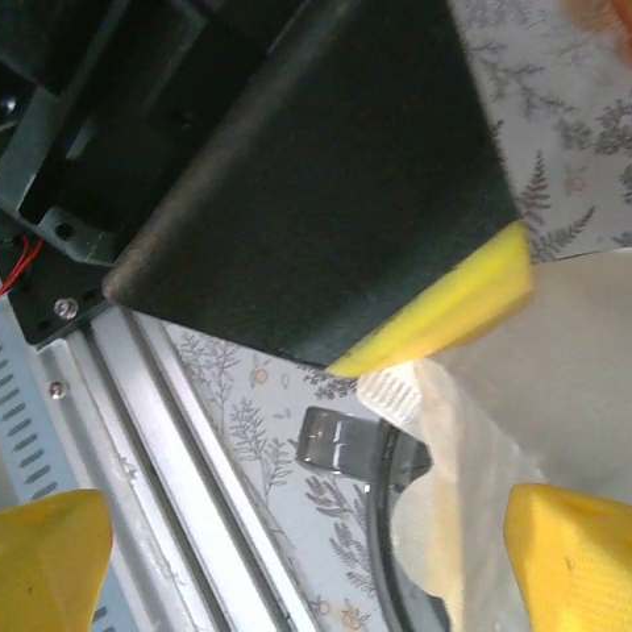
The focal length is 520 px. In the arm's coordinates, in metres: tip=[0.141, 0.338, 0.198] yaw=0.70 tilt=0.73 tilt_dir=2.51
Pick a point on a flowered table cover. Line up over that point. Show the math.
Flowered table cover: pixel (608, 144)
Going straight down, the gripper lands at: (378, 476)
Error right in the picture ≈ 0.136 m
Error up in the picture ≈ 0.172 m
Picture right, in the arm's axes = (cos(yaw), sin(yaw)) = (cos(0.70), sin(0.70)) = (0.765, 0.644)
Picture up, in the arm's axes = (-sin(yaw), cos(yaw)) = (-0.644, 0.765)
Move = error right × picture right + error up × picture up = 0.136 × (0.765, 0.644) + 0.172 × (-0.644, 0.765) = (-0.007, 0.219) m
New position = tip + move = (0.141, 0.338) + (-0.007, 0.219) = (0.134, 0.557) m
Distance to move = √((-0.007)² + 0.219²) = 0.219 m
Lined up before the move (within 0.02 m)? 0.219 ≥ 0.02, so no
